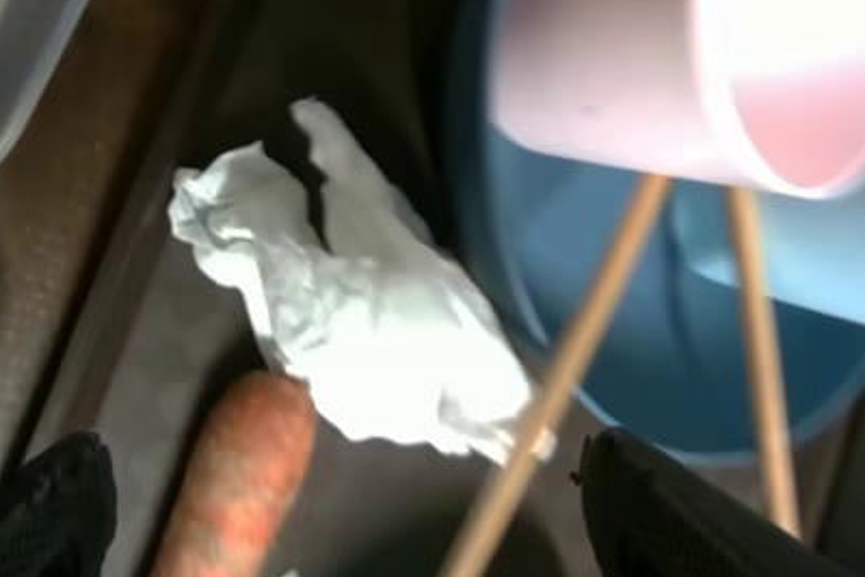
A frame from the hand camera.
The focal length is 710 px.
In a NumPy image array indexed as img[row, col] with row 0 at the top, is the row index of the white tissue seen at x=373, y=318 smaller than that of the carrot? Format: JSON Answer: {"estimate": "yes"}
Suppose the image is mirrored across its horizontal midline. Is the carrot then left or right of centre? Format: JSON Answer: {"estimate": "left"}
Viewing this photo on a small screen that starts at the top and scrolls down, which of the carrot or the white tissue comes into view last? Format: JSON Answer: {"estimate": "the carrot"}
